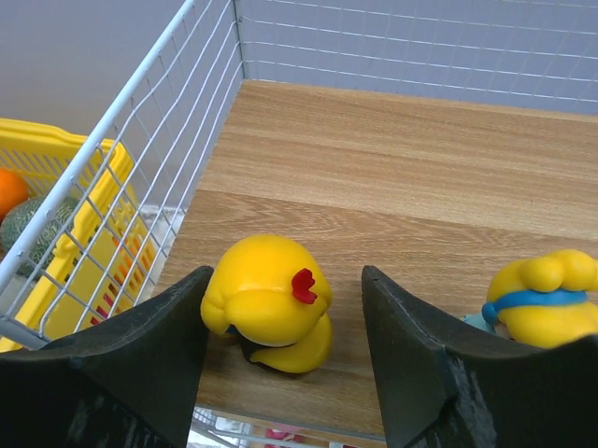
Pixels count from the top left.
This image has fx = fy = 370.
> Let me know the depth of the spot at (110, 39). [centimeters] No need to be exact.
42cm
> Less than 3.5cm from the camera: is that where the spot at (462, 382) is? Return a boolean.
false
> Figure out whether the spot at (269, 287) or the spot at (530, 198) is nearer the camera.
the spot at (269, 287)
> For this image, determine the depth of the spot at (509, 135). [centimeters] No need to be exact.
21cm
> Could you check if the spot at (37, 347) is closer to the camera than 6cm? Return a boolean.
false
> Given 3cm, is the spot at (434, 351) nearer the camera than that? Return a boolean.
false
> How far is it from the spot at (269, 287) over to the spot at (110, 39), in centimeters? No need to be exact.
44cm
